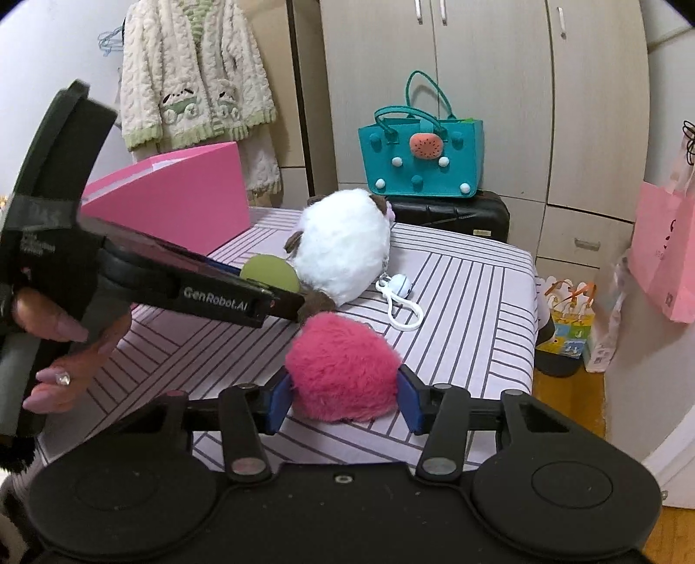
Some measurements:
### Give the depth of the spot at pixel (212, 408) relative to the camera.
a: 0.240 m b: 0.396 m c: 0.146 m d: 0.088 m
d

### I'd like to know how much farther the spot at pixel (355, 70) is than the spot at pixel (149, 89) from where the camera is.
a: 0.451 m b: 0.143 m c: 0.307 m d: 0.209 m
b

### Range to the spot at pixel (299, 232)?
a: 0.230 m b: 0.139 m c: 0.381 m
a

